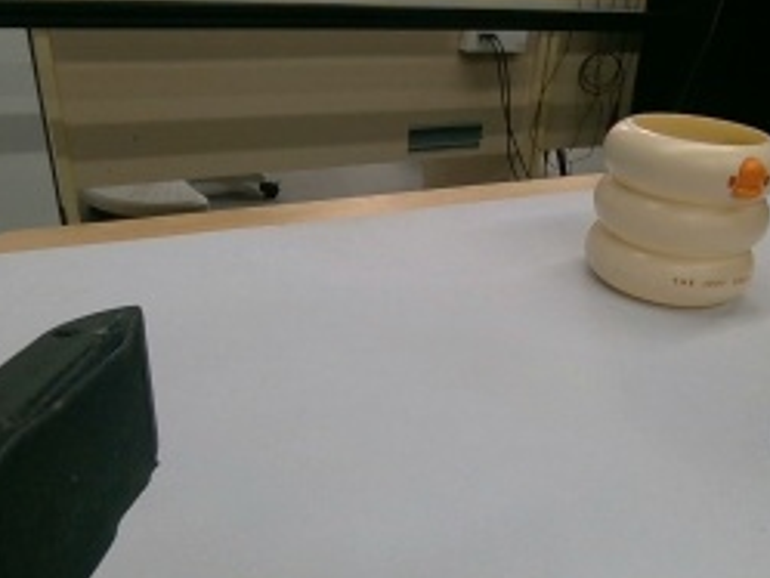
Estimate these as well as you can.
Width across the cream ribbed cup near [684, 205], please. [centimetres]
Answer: About 10.0 centimetres.
